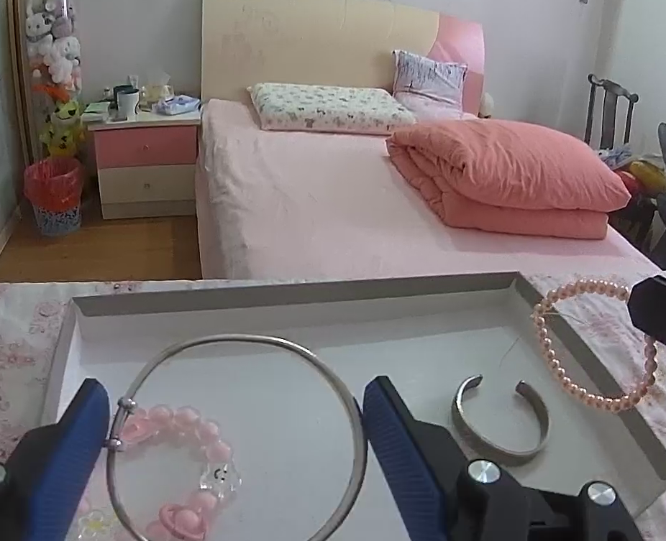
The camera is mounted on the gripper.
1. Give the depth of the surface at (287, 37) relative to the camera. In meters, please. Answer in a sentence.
Relative to the camera, the surface at (287, 37) sits at a depth of 1.83m.
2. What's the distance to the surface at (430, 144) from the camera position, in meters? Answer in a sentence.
Measured from the camera, the surface at (430, 144) is 1.27m away.
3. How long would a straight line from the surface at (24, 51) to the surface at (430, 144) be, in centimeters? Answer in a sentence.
The vector from the surface at (24, 51) to the surface at (430, 144) has a length of 172cm.
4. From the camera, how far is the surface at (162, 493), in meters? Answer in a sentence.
From the lens, the surface at (162, 493) is about 0.17m away.
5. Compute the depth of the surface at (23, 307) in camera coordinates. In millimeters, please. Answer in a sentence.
The camera is separated from the surface at (23, 307) by 254mm.
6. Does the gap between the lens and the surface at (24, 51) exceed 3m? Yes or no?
no
